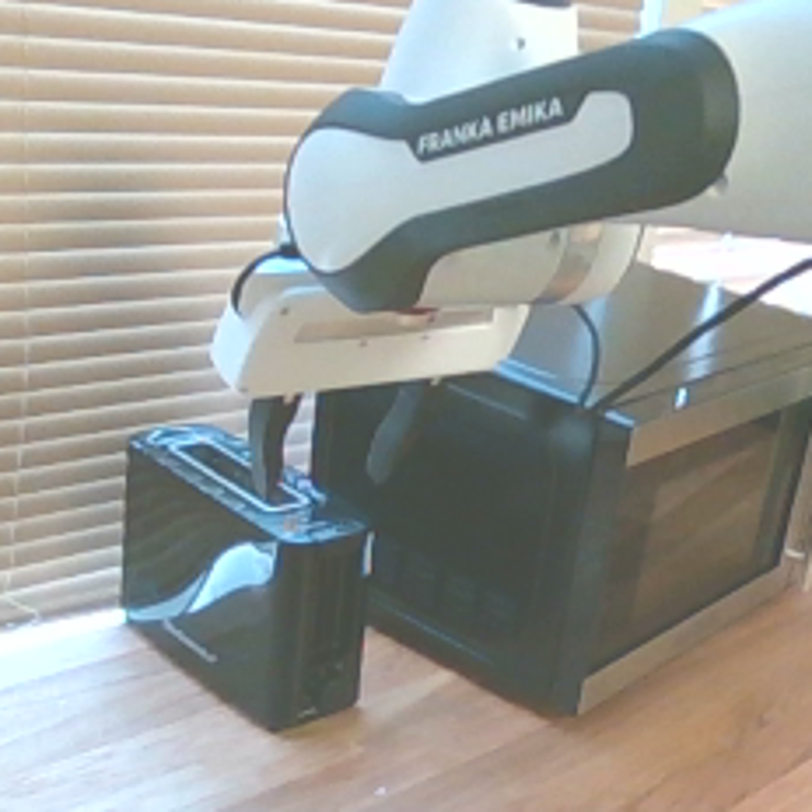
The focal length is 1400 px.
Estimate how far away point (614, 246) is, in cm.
68.0
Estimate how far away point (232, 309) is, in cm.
76.8
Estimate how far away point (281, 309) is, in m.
0.755
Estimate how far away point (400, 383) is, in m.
0.897
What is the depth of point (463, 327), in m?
0.855
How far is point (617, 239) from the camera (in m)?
0.679
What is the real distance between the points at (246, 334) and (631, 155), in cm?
31.9
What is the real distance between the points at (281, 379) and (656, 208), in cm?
33.3
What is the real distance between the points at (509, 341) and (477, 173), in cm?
32.6
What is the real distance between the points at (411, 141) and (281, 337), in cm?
21.3
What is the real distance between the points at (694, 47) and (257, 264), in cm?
32.3
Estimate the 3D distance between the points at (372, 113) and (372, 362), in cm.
24.0
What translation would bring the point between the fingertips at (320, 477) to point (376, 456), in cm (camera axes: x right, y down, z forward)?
3.5, -1.5, 1.8
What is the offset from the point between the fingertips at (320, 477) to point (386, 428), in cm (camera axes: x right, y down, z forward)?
4.3, -3.2, 0.2
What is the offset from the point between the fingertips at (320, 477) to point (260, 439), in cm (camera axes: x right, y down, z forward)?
-2.7, -1.9, -6.0
